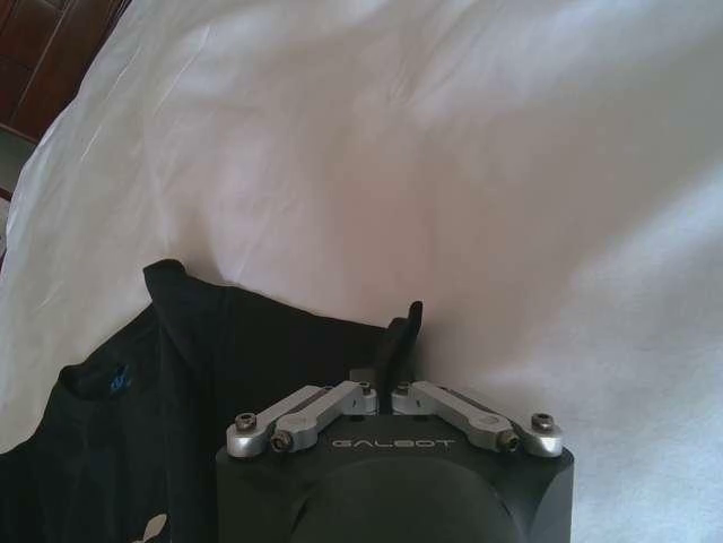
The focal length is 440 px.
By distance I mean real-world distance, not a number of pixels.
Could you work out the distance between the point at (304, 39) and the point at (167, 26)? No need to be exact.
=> 0.45 metres
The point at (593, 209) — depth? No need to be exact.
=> 0.16 metres
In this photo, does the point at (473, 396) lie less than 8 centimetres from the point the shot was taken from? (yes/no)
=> no
